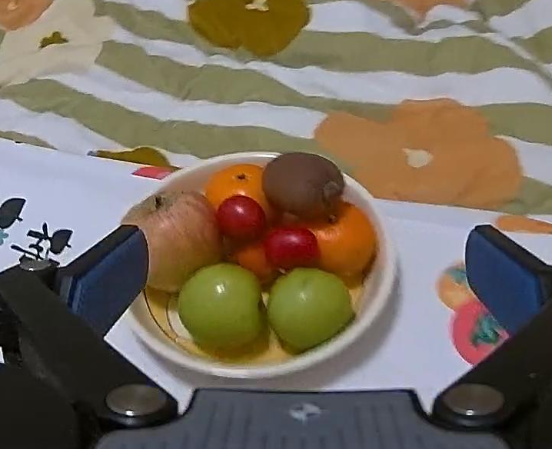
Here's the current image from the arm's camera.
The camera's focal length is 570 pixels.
**From this vantage point, how far off is pixel (140, 321)?**
36.0 centimeters

**From this vantage point, how far off is pixel (87, 244)?**
44.5 centimeters

**From this vantage point, how far off is pixel (300, 240)?**
36.4 centimeters

**From this vantage point, how far off is pixel (334, 380)?**
36.0 centimeters

**From this vantage point, how far off is pixel (532, 121)?**
73.4 centimeters

**From this vantage point, how far off is pixel (372, 327)?**
38.6 centimeters

**What's the range from the camera to pixel (517, 227)?**
44.9 centimeters

